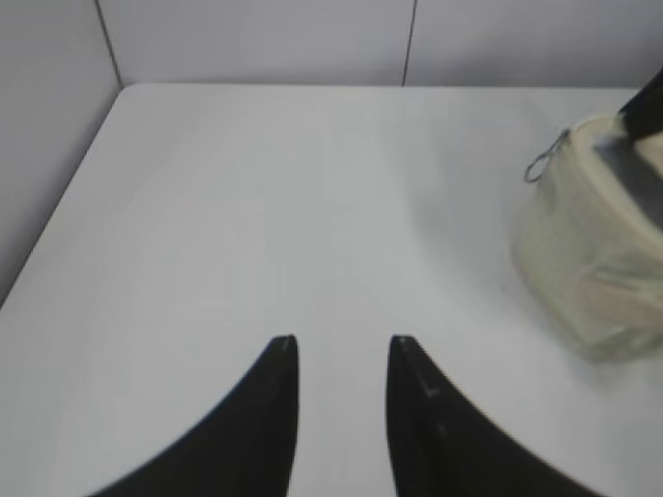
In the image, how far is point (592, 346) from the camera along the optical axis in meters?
0.40

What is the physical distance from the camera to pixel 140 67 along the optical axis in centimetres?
64.6

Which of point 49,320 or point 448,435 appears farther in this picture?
point 49,320

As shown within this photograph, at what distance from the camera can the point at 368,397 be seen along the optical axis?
0.38 metres

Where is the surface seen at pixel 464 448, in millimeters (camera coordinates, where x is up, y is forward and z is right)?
(-31, 73, 19)

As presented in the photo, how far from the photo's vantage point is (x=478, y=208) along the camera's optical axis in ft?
1.71

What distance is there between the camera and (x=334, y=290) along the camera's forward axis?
17.53 inches

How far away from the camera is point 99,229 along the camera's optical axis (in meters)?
0.49

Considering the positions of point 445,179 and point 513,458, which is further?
point 445,179

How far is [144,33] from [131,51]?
3.2 cm

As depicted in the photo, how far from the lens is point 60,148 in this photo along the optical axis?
20.98 inches

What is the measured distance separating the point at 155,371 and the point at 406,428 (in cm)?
33.6

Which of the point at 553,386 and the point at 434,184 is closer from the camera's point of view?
the point at 553,386

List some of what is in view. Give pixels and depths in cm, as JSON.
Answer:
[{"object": "bag", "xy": [596, 259], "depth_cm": 33.8}]

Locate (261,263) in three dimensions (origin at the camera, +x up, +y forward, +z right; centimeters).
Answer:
(-2.7, 46.3, -6.7)

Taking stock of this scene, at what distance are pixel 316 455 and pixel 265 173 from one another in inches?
11.85

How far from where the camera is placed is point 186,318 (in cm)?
42.1
